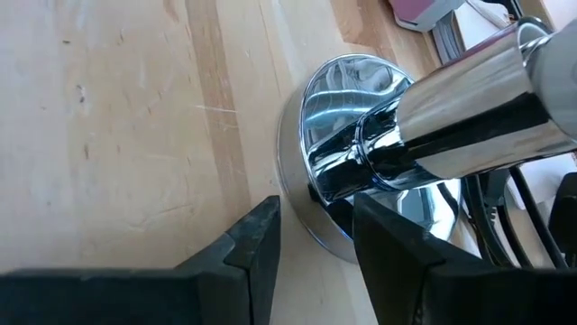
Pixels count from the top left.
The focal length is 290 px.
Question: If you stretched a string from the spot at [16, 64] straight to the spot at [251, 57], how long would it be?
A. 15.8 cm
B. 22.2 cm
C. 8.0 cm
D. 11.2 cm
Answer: C.

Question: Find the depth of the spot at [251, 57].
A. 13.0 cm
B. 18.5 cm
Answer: A.

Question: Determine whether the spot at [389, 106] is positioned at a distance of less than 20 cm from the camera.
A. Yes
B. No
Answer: A.

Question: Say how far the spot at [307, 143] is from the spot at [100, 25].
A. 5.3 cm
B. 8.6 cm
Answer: B.

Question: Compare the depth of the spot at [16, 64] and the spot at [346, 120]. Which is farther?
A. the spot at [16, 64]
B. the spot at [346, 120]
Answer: B.

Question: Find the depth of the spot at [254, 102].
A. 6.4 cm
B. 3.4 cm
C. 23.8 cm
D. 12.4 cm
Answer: D.

